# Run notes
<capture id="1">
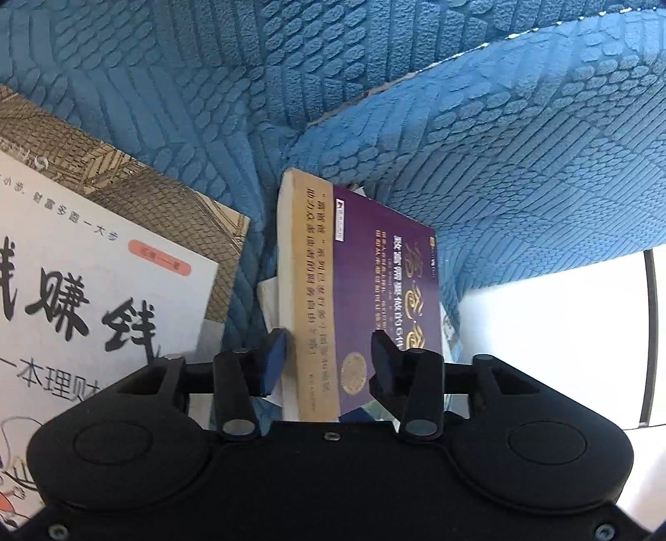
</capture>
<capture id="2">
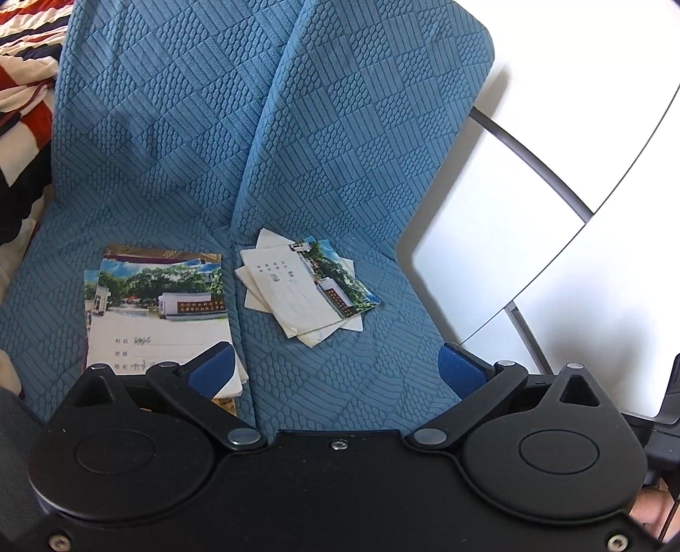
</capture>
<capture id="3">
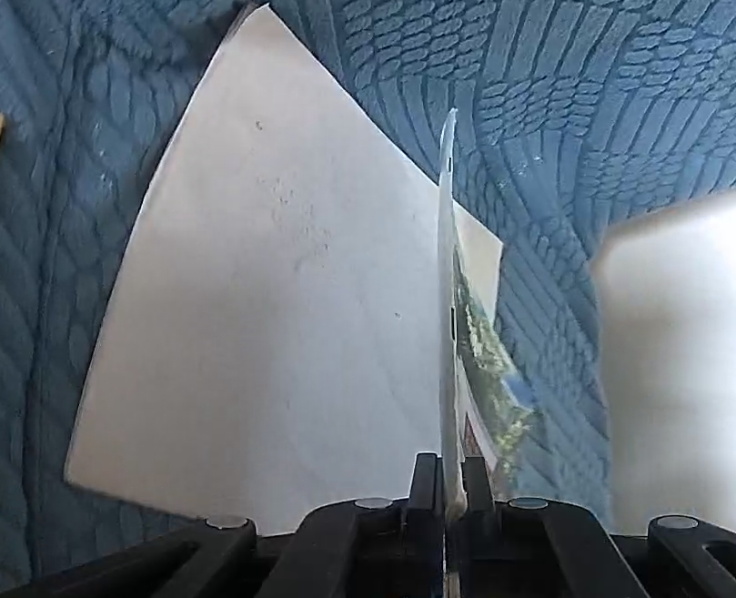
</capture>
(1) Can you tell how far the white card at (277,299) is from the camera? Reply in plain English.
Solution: Approximately 8.9 inches.
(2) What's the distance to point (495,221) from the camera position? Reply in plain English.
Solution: Looks like 13.3 inches.
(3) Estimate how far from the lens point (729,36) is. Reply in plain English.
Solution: Looks like 8.7 inches.
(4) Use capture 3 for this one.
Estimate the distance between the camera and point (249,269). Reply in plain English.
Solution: I'd estimate 8.6 inches.
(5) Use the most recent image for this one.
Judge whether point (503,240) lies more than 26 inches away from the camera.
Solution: No
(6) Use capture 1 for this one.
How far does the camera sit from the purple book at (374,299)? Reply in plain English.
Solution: Depth: 8.8 inches.
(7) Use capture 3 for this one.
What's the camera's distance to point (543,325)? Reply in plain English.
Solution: 14.3 inches from the camera.
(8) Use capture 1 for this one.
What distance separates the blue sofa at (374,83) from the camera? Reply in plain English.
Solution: The depth is 5.8 inches.
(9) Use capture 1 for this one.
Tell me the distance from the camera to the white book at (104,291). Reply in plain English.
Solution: The camera is 3.8 inches from the white book at (104,291).
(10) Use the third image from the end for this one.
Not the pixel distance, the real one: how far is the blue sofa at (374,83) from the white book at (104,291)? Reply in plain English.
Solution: Around 6.4 inches, point to point.
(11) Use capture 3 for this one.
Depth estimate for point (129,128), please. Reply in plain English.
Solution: 7.6 inches or so.
